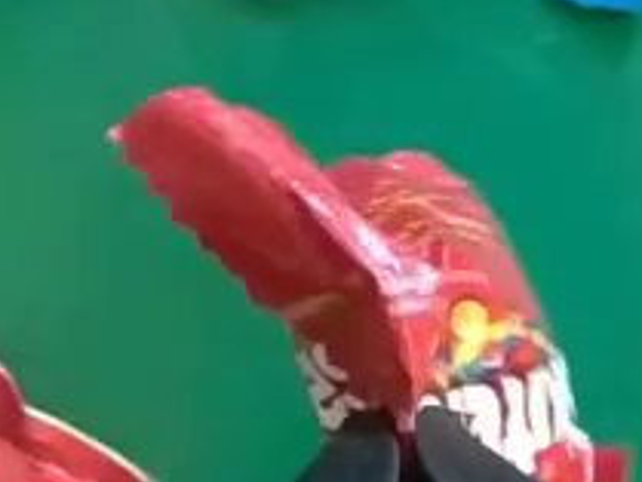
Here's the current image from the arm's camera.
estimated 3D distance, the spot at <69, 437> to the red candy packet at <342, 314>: 130 millimetres
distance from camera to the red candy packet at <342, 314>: 108 millimetres
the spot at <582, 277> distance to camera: 254 millimetres
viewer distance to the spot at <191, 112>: 110 millimetres
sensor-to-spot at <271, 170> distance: 108 millimetres
